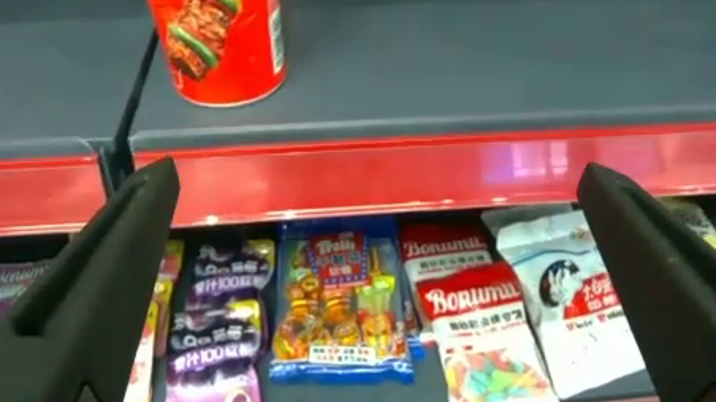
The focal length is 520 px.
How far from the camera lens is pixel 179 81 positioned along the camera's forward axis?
27.6cm

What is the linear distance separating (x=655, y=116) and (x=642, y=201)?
0.200 meters

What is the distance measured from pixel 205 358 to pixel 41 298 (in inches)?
21.84

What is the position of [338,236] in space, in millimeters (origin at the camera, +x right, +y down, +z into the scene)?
(-27, 49, 691)

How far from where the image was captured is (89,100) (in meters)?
0.281

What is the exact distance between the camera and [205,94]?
27.2 cm

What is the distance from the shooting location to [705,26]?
35.3cm

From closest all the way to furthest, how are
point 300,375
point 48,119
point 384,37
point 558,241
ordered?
1. point 48,119
2. point 384,37
3. point 300,375
4. point 558,241

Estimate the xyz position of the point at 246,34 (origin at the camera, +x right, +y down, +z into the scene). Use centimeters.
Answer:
(-5.5, -8.2, 25.4)

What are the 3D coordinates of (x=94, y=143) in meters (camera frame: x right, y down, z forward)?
(-0.133, -0.029, 0.257)

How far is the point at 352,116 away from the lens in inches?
10.62

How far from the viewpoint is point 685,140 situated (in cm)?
28.1

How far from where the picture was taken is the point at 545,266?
2.149 ft

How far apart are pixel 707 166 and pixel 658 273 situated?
233 mm

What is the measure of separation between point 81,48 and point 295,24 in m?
0.137

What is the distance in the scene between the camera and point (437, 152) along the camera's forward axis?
0.880 feet

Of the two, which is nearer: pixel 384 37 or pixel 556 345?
pixel 384 37

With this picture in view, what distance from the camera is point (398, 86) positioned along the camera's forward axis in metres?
0.293

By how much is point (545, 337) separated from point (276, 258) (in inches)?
13.71

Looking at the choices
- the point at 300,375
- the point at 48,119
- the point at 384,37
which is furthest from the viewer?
the point at 300,375

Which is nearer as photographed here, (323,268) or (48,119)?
(48,119)

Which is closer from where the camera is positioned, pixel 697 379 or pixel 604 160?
pixel 697 379

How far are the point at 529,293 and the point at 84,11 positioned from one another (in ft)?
1.805
